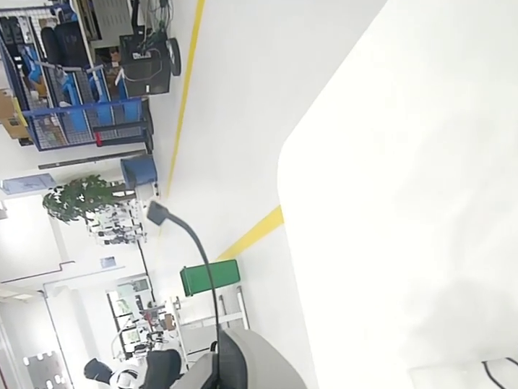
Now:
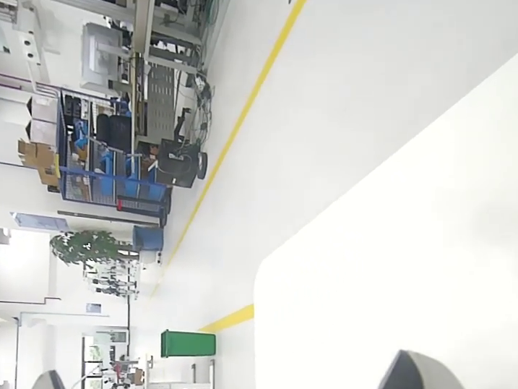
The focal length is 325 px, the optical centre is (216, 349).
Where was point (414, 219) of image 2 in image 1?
out of view
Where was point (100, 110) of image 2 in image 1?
[42, 23]
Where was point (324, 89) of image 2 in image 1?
out of view
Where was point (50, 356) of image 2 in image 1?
[83, 319]
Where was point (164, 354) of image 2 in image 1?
[188, 293]
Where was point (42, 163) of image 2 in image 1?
[3, 113]
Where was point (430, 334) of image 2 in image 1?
out of view
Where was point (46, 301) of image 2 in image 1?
[62, 267]
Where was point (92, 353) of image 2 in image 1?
[121, 307]
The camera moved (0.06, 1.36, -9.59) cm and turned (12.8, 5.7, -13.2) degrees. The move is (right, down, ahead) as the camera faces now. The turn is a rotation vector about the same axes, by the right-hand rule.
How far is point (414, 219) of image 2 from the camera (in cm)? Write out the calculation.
Match in image 1: out of view, so can't triangulate
Depth ~ 27.7 cm
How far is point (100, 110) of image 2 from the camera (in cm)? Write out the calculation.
Match in image 1: (42, 23)
Lens distortion: small
Corrected for the turn = (42, 23) rotated by (-12.8, -5.7, 13.2) degrees = (97, 106)
Shift in y = 106 - 110 = -4 px, too small to triangulate
Depth ~ 424.3 cm
